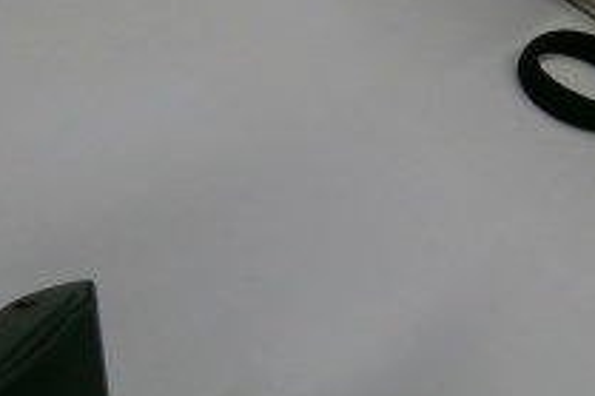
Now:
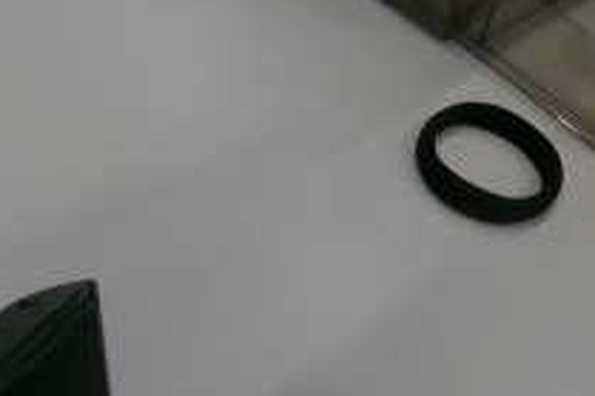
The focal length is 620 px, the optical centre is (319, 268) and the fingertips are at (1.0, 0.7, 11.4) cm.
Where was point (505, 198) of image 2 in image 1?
out of view
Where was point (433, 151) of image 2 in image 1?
[537, 66]
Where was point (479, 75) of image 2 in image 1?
[567, 15]
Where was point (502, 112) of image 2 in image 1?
out of view
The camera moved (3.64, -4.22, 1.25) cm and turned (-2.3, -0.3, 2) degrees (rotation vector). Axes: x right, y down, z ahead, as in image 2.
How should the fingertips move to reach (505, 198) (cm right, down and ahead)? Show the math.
In image 1: out of view, so can't triangulate
Depth by eye: about 18.1 cm
Right of the camera = (x - centre x) * depth / focal length = (505 - 319) * 18.1 / 620 = 5.4 cm
Down from the camera = (y - centre y) * depth / focal length = (198 - 268) * 18.1 / 620 = -2.0 cm
Offset = (right, down, depth) - fingertips = (5.4, -2.0, 18.1) - (1.0, 0.7, 11.4) = (4.4, -2.7, 6.7) cm
Would closing now pinch that exact spot? no
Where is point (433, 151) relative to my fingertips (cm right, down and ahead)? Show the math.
In image 1: (537, 66)
Lens distortion: small
Without the rotation = (537, 66) rotated by (2.3, 0.3, -2) degrees = (536, 30)
Shift in y = 30 - 151 = -121 px
Pixels from centre = 30 - 268 = -238 px
Depth = (focal length * move down - pixels from centre * move ahead) / shift = (620 * (-4.22) - (-238) * 1.25) / (-121) = (-2616.4 - (-297.5)) / (-121) = -2318.9 / (-121) = 19.2 cm
Right of the camera = (x - centre x) * depth / focal length = (433 - 319) * 19.2 / 620 = 3.5 cm
Down from the camera = (y - centre y) * depth / focal length = (151 - 268) * 19.2 / 620 = -3.6 cm
Offset = (right, down, depth) - fingertips = (3.5, -3.6, 19.2) - (1.0, 0.7, 11.4) = (2.5, -4.3, 7.8) cm
Would closing now pinch that exact spot? no
